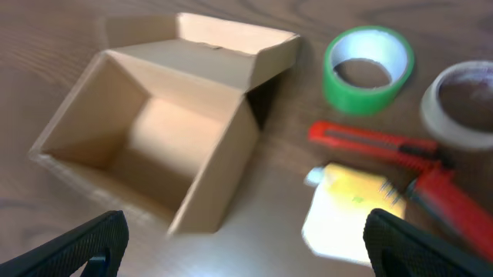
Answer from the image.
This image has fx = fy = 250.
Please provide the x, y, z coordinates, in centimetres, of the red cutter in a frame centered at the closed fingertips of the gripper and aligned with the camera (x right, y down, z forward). (18.1, -1.7, 16.4)
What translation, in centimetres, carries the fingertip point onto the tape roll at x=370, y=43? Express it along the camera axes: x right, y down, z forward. (14.5, -14.2, 18.8)
